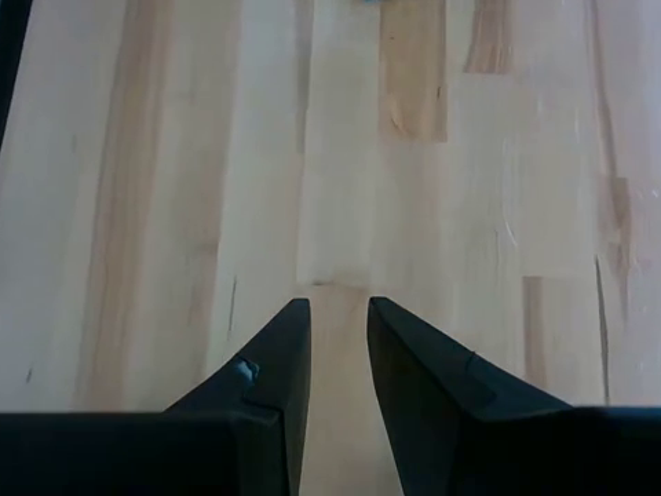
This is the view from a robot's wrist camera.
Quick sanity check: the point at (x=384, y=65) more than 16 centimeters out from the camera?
yes

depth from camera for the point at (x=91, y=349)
approx. 24.3 centimeters

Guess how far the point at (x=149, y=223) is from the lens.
approx. 25.9 centimeters

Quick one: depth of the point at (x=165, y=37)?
approx. 28.3 centimeters

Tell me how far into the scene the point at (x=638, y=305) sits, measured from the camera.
approx. 26.5 centimeters

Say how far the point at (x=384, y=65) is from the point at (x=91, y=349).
approx. 24.5 centimeters

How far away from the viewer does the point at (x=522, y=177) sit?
approx. 27.7 centimeters

